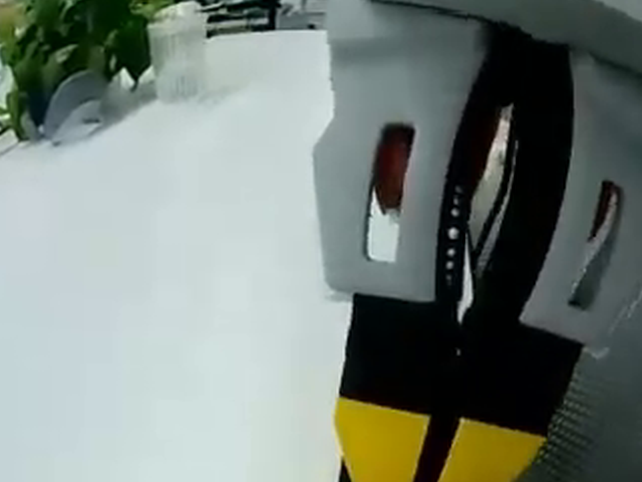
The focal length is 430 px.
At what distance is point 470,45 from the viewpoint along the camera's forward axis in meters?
0.070

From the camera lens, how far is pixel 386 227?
0.858ft

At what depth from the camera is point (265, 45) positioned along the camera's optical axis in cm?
109.4

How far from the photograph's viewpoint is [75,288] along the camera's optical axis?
22.9 cm

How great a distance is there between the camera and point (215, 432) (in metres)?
0.146

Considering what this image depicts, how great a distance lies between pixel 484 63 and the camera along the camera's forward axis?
0.070 meters

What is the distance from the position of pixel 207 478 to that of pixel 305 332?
8.0cm

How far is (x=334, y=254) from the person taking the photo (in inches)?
3.32

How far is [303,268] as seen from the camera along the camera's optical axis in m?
0.230

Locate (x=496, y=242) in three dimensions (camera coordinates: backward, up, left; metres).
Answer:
(-0.083, 0.001, -0.036)

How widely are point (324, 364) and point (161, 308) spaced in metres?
0.094

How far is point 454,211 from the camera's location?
0.270ft

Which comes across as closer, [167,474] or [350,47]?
[350,47]

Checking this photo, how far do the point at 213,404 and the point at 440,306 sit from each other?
0.376 ft

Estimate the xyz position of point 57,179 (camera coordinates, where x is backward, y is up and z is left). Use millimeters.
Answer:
(-385, 81, 280)

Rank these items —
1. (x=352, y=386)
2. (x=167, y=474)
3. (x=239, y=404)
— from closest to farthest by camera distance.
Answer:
(x=352, y=386) < (x=167, y=474) < (x=239, y=404)

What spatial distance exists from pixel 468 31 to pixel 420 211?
3.7 cm

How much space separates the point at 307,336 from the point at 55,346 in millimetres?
138

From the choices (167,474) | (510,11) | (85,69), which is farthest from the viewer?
(85,69)

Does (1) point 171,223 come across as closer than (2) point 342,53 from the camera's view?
No

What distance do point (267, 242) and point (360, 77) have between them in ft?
0.599

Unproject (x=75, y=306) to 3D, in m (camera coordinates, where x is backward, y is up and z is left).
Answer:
(-0.214, -0.028, 0.144)
